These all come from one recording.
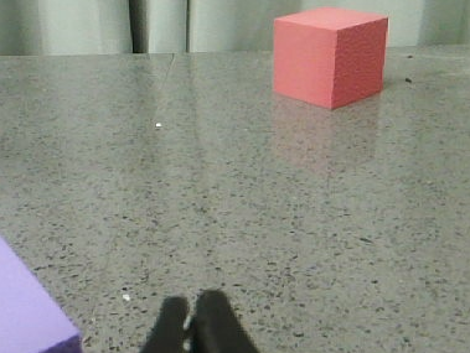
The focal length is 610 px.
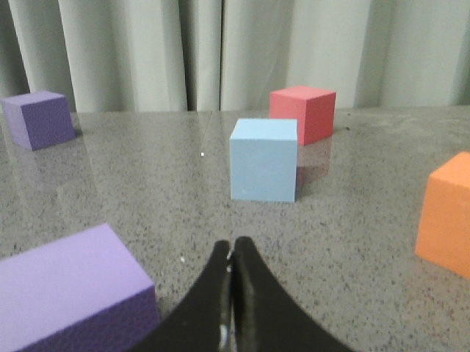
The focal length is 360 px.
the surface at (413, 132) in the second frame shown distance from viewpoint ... 498mm
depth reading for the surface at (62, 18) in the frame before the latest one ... 617mm
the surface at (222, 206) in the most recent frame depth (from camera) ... 329mm
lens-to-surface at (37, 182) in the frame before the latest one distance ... 357mm
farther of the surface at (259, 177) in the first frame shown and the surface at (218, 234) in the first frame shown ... the surface at (259, 177) in the first frame shown
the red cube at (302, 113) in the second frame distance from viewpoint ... 450mm
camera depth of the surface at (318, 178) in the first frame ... 358mm
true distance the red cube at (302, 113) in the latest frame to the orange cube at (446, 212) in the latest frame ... 242mm
